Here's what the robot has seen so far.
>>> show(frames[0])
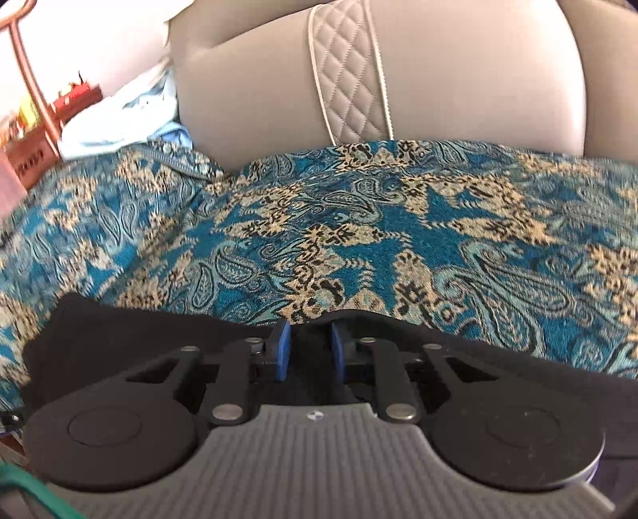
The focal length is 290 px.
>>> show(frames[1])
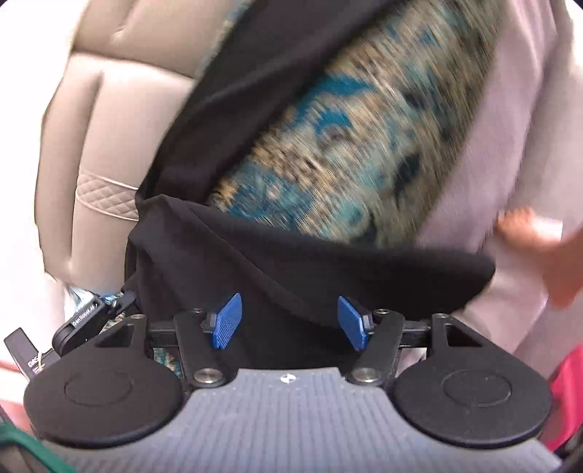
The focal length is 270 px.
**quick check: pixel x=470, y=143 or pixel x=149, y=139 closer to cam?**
Pixel x=470, y=143

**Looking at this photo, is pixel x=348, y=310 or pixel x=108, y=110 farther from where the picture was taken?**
Pixel x=108, y=110

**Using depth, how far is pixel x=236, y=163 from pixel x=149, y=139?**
About 17.7in

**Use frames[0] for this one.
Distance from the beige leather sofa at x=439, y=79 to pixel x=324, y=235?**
About 9.4in

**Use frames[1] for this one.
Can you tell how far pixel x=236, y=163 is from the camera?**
About 8.4in

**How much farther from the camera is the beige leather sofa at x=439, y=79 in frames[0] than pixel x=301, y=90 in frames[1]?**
5.0in

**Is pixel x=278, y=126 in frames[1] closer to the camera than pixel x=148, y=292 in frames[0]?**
Yes

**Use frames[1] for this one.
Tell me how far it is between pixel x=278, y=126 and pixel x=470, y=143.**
About 4.9in

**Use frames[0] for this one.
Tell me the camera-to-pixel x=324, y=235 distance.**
About 10.2in

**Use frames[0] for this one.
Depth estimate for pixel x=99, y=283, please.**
About 13.5in

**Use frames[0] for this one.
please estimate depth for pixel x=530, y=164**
About 10.2in

